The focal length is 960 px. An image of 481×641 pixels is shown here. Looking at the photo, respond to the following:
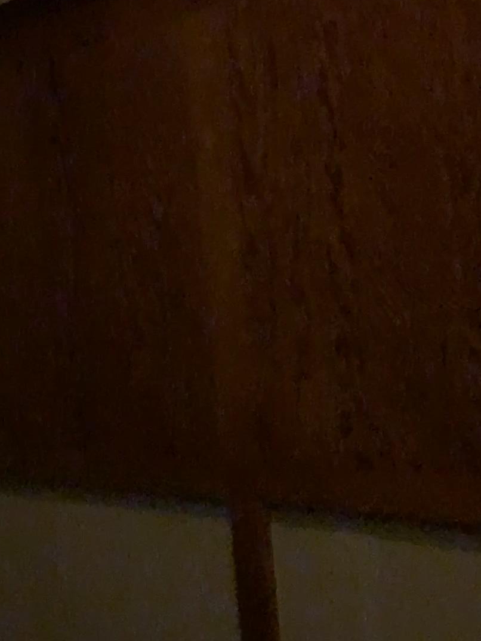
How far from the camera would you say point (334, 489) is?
87.3 inches

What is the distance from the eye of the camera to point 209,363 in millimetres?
2429

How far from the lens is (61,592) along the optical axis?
294 cm

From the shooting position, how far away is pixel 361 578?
2218 mm

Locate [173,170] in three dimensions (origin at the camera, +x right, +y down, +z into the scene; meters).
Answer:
(-0.17, -0.38, 2.43)

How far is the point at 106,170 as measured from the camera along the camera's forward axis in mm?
2592

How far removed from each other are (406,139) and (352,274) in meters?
0.32

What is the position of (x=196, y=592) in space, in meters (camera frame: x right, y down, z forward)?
(-0.12, 0.73, 2.58)

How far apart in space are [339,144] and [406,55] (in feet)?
0.79

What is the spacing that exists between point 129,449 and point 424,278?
41.3 inches

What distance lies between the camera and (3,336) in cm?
298

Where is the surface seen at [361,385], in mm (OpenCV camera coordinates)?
(271, 147, 2137)

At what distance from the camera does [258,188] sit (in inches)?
89.2

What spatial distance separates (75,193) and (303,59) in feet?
2.74

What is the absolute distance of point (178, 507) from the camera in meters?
2.58

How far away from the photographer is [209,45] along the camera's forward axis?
2319 millimetres
